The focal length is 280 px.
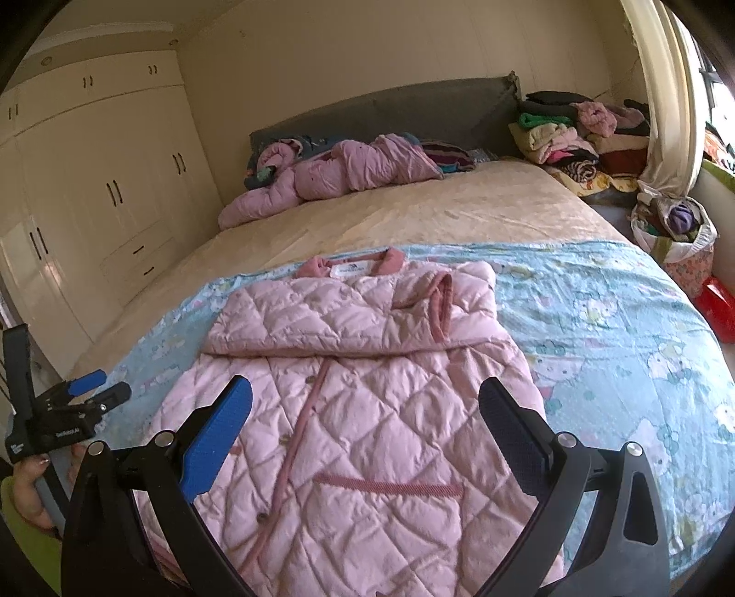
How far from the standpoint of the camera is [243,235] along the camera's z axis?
135.4cm

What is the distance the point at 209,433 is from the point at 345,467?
0.682 feet

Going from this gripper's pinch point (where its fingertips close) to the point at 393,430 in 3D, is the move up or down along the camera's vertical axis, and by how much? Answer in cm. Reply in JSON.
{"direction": "down", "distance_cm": 9.4}

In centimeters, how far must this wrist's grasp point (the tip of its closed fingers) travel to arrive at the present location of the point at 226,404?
6.5

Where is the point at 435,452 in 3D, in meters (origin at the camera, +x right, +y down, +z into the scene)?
(0.067, 0.143, 0.236)

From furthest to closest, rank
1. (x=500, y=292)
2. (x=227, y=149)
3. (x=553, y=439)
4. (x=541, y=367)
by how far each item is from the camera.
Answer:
(x=227, y=149) > (x=500, y=292) > (x=541, y=367) > (x=553, y=439)

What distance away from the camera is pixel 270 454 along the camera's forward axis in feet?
0.882

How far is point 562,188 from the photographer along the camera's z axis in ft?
2.829

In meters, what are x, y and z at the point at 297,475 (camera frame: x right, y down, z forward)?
(-0.070, 0.178, 0.244)

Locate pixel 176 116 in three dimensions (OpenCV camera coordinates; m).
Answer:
(-1.907, -1.875, 1.902)

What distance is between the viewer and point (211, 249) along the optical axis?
1.299 m

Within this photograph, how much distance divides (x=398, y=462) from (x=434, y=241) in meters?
0.568

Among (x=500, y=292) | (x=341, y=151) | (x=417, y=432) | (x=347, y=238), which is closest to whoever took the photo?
(x=417, y=432)

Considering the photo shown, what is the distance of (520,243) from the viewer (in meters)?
0.597

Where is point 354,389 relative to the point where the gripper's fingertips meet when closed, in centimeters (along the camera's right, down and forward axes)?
(-1.4, 6.8, 19.8)

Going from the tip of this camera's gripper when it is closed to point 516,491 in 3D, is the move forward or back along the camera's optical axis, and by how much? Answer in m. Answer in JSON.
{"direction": "forward", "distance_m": 0.044}

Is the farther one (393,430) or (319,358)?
(319,358)

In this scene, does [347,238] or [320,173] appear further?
[320,173]

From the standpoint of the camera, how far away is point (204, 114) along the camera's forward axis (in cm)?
207.4

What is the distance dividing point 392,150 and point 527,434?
1425 millimetres

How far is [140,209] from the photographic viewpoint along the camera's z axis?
1723 mm

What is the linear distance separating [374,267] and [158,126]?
2.772m

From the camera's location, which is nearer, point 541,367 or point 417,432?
point 417,432

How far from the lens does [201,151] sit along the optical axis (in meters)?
2.310

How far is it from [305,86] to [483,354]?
2465 millimetres

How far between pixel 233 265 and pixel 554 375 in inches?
41.50

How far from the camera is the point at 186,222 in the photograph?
2230 millimetres
